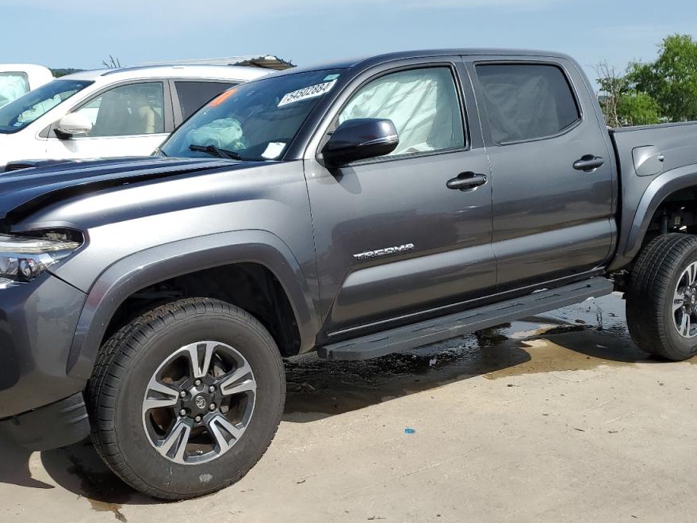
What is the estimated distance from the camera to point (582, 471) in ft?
13.0

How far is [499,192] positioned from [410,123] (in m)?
0.59

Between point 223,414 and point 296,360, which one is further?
point 296,360

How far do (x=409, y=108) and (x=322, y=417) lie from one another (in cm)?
169

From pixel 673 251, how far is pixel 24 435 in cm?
392

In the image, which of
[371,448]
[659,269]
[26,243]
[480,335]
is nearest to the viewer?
[26,243]

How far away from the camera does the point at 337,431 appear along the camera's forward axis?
4427mm

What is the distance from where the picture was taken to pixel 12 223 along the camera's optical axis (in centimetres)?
325

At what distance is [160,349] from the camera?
3387 millimetres

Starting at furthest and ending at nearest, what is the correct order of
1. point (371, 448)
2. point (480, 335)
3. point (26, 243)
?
point (480, 335) → point (371, 448) → point (26, 243)

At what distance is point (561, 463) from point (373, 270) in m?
1.24

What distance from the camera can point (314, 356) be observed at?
231 inches

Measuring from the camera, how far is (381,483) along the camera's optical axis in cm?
380

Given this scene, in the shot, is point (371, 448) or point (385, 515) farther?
point (371, 448)

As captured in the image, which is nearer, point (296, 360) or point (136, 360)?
point (136, 360)

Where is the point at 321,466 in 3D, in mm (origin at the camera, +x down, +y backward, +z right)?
(938, -3987, -124)

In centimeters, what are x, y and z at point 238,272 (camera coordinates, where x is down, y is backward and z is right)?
(5, -387, -49)

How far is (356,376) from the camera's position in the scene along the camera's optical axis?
5385mm

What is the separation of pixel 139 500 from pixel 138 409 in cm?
51

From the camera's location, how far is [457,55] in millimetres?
4751

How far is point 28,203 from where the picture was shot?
325 cm

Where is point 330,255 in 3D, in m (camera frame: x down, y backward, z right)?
(-0.03, -3.93, -0.08)

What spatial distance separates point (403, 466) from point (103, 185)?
5.98ft
